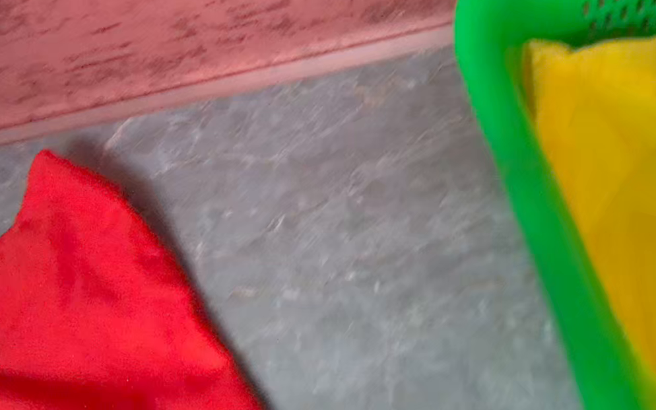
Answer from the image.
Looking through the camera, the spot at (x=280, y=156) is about 32.7 centimeters away.
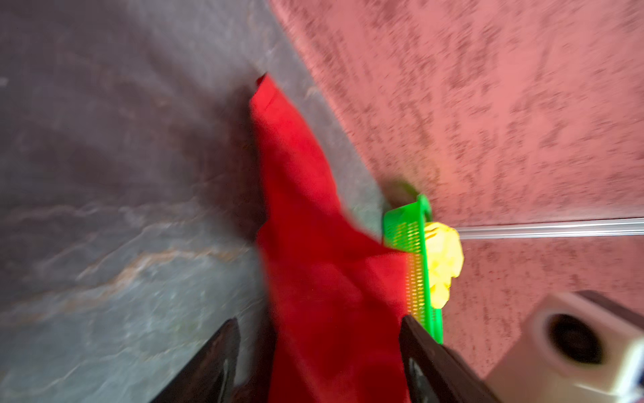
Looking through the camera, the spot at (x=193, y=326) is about 14.8 centimeters away.
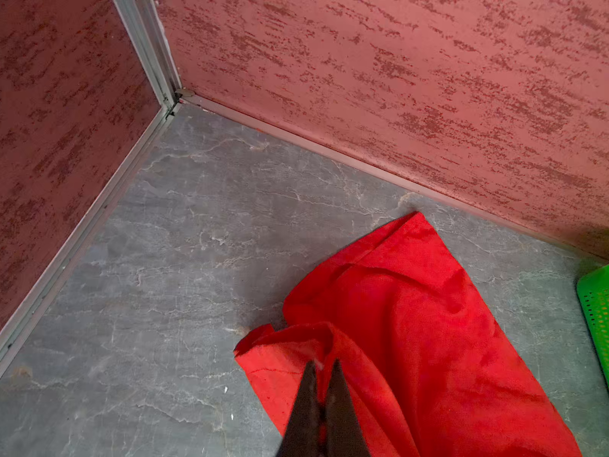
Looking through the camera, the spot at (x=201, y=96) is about 50.0 centimeters away.
